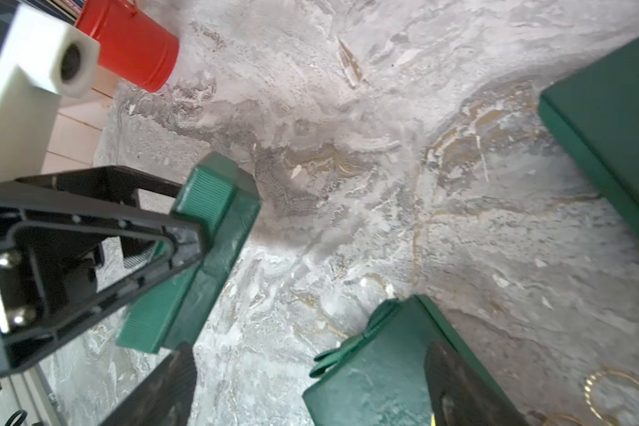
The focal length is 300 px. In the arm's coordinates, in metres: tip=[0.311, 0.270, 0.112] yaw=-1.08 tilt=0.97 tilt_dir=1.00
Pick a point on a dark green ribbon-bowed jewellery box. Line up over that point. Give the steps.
Dark green ribbon-bowed jewellery box: at (366, 387)
Spot straight below the gripper: (389, 341)
Error right in the image ≈ -0.013 m
Error up in the image ≈ -0.020 m
Image right, in the arm's axes = (cos(yaw), sin(yaw)) = (cos(-1.08), sin(-1.08)) = (0.471, -0.882)
Image up, in the arm's axes = (-sin(yaw), cos(yaw)) = (0.882, 0.471)
Move = error right × image right + error up × image up = -0.013 × (0.471, -0.882) + (-0.020) × (0.882, 0.471) = (-0.024, 0.002) m
Target = tip + move = (0.311, 0.270) + (-0.024, 0.002) = (0.287, 0.272) m
Distance to move = √((-0.024)² + 0.002²) = 0.024 m
Lined up to begin with (within 0.02 m)? 0.024 ≥ 0.02, so no
